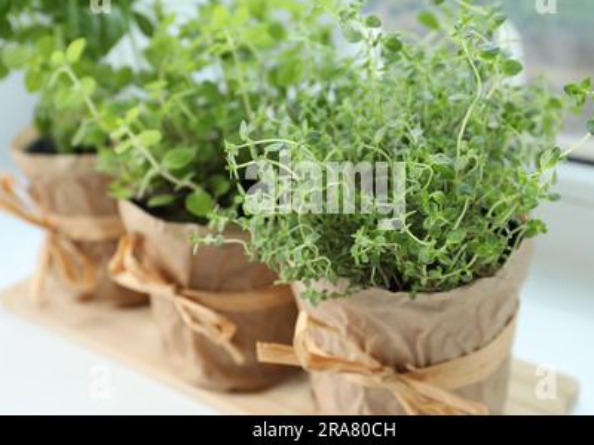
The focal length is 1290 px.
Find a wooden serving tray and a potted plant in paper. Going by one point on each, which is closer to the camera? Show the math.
Wooden serving tray: pixel (152, 362), depth ~ 71.3 cm
Potted plant in paper: pixel (409, 209), depth ~ 55.8 cm
Depths: 55.8 < 71.3
Answer: potted plant in paper
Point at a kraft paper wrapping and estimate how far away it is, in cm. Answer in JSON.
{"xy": [416, 334], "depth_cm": 57.8}
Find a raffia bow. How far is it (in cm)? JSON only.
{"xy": [400, 383], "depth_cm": 58.2}
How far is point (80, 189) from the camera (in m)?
0.73
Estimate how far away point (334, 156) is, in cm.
56.6
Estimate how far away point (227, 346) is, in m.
0.66
